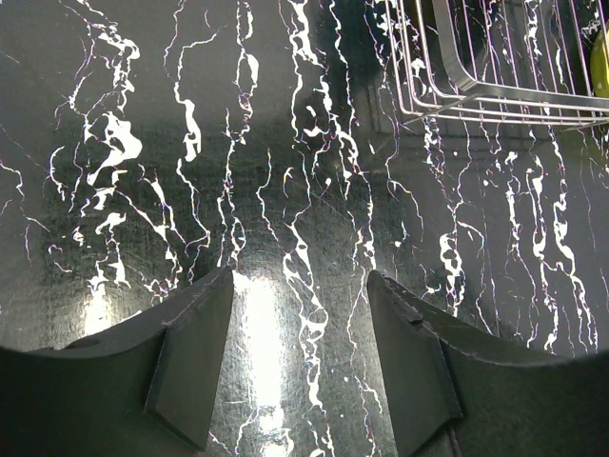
i need the depth for pixel (x=81, y=122)
Report lengths in metres.
The camera is 0.276 metres from pixel (x=81, y=122).
how far pixel (x=81, y=122) from pixel (x=215, y=195)
Report lengths in metres.
Straight line: 0.112 metres.
Depth order question: does pixel (x=438, y=384) come after pixel (x=215, y=195) going away from the camera? (Y/N)
N
How far back from the lens is pixel (x=393, y=167) in metres?
Its depth is about 0.367 metres.
What's the range from the camera to pixel (x=547, y=66) in metres?
Roughly 0.467 metres from the viewpoint.
Any idea how far pixel (x=438, y=384) is from pixel (x=393, y=167) in metres?
Somewhere around 0.313 metres.
What's the range from the camera to pixel (x=288, y=83) in metres?
That's 0.340 metres.
